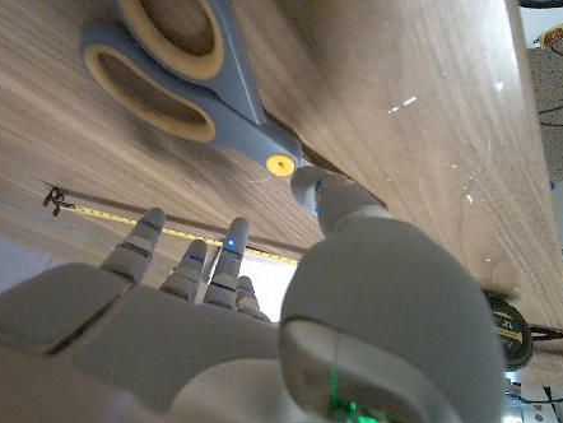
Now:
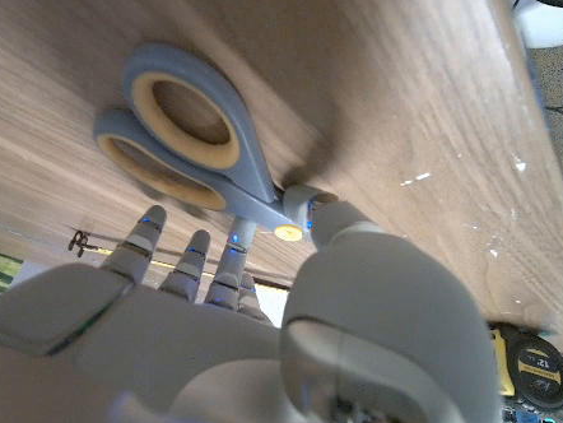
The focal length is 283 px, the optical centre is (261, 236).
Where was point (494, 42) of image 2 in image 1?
out of view
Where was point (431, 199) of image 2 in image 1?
[415, 131]
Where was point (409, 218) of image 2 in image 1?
[393, 156]
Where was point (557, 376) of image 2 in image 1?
[519, 336]
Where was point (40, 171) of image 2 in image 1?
[17, 104]
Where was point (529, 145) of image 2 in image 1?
[508, 59]
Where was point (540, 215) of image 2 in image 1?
[513, 149]
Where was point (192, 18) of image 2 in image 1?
out of view
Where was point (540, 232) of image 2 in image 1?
[512, 169]
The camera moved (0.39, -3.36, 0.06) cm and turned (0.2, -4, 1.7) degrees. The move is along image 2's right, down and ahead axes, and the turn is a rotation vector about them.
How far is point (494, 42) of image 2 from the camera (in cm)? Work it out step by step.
In image 1: out of view, so can't triangulate
Depth by eye ≈ 7.3 cm
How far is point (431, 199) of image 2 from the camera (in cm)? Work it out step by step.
In image 1: (415, 131)
Lens distortion: small, but non-square pixels can throw off triangulation
Depth by eye ≈ 13.3 cm
